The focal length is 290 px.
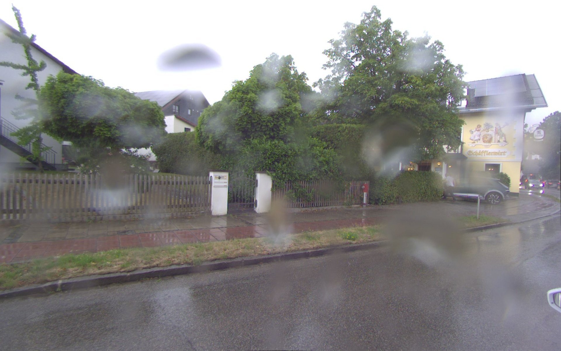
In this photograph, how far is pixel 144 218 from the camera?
24.6ft

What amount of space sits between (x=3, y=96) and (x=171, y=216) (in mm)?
16414

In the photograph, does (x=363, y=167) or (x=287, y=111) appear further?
(x=363, y=167)

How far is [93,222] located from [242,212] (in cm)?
394

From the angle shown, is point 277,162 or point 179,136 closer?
point 277,162

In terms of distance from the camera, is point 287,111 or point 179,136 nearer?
point 287,111

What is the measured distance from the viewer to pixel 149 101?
11.0 m

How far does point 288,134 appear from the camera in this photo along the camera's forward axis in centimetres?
1012

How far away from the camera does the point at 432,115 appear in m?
14.1

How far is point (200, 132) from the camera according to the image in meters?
10.2

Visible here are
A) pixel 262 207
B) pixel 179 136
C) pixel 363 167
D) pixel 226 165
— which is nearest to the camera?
pixel 262 207

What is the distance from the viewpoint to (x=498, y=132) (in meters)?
23.5

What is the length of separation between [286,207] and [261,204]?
3.44 feet

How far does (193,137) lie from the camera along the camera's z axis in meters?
11.2

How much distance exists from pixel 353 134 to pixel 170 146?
50.6ft

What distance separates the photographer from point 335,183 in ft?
38.2

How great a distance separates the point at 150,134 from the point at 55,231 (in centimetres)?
546

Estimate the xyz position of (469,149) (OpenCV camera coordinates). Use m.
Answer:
(15.96, -2.34, 24.53)

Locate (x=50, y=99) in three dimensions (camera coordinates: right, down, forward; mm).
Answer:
(-7740, -2505, 9583)

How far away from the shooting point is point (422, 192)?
1564cm

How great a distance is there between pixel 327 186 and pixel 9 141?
1709 cm

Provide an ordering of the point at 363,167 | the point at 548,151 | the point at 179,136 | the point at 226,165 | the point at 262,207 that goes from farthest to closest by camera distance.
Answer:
the point at 548,151, the point at 179,136, the point at 363,167, the point at 226,165, the point at 262,207

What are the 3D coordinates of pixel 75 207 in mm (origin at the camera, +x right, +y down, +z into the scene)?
(-4915, 681, 6830)
